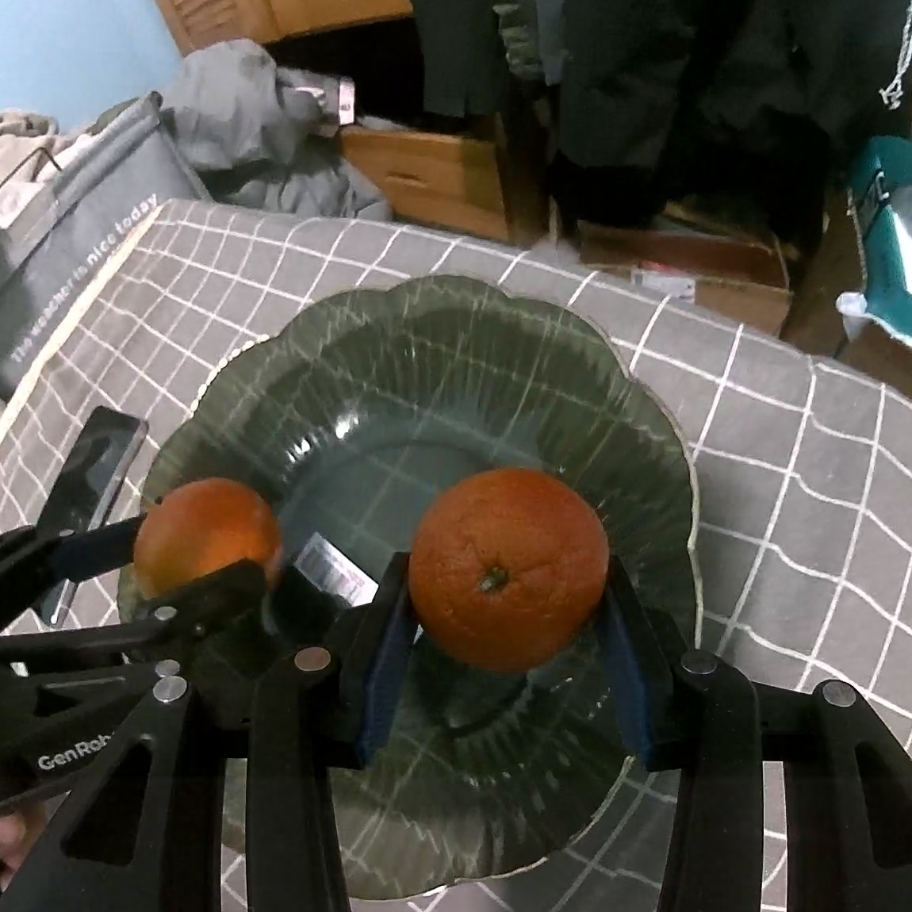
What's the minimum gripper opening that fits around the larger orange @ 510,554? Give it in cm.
~4.0 centimeters

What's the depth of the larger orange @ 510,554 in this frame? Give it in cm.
~9.0 centimeters

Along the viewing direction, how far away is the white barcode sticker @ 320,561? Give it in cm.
~21.1 centimeters

